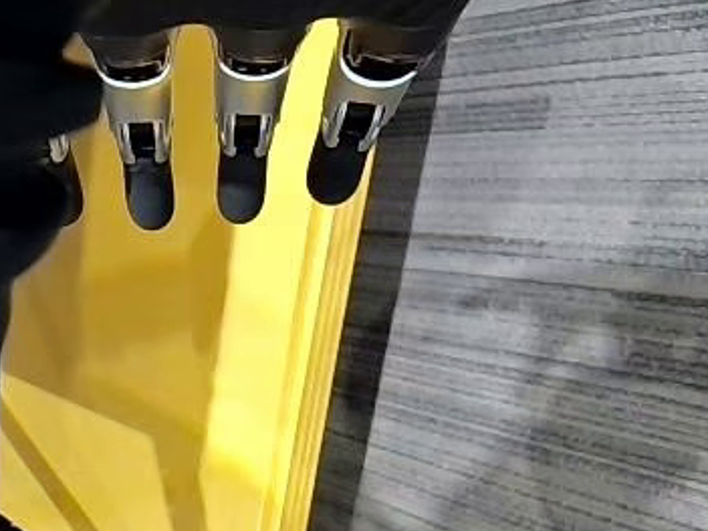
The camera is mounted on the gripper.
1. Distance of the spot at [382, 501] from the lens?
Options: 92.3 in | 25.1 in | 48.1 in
25.1 in
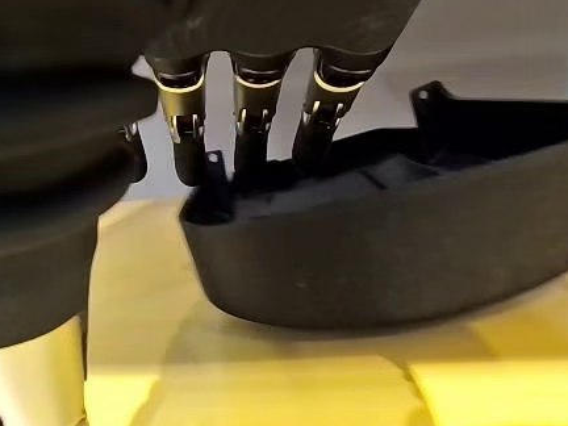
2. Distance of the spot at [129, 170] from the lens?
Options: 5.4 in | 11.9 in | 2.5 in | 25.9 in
2.5 in
